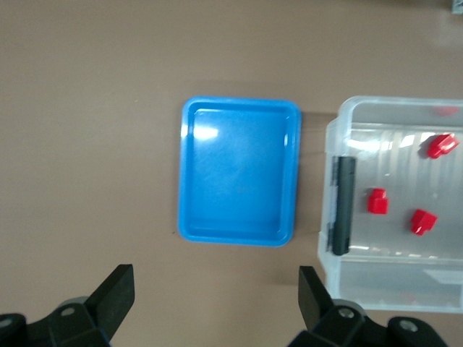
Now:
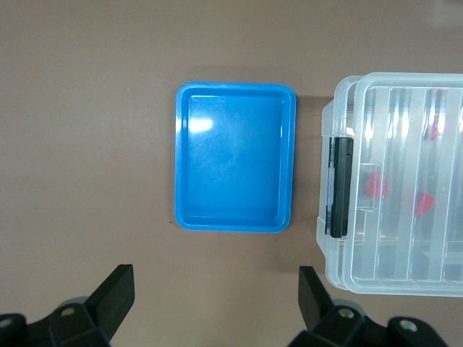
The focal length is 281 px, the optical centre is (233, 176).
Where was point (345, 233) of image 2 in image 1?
[347, 251]
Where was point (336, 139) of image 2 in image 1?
[339, 158]
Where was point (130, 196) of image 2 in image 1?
[135, 207]
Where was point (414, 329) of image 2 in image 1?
on the gripper
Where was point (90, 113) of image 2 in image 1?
[98, 124]
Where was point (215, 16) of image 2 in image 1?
[223, 33]
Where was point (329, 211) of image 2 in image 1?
[331, 228]
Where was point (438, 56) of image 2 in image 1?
[442, 76]
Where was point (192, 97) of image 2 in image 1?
[198, 110]
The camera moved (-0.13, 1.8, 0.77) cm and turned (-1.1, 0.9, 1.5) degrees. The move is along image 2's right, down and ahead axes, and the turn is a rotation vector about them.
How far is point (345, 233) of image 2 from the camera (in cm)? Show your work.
In image 1: (347, 251)
Lens distortion: small
Corrected for the turn = (347, 251) rotated by (1.1, -0.9, -1.5) degrees = (343, 242)
Shift in y = 242 - 233 = 9 px, too small to triangulate
Depth by eye ≈ 49.9 cm
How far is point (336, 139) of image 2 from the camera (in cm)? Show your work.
In image 1: (339, 158)
Lens distortion: small
Corrected for the turn = (339, 158) rotated by (1.1, -0.9, -1.5) degrees = (334, 150)
Shift in y = 150 - 139 = 11 px
Pixels from centre = 150 - 176 = -26 px
Depth = (focal length * move down - pixels from centre * move ahead) / shift = (281 * 1.8 - (-26) * 0.77) / 11 = (505.8 - (-20.02)) / 11 = 525.82 / 11 = 47.8 cm
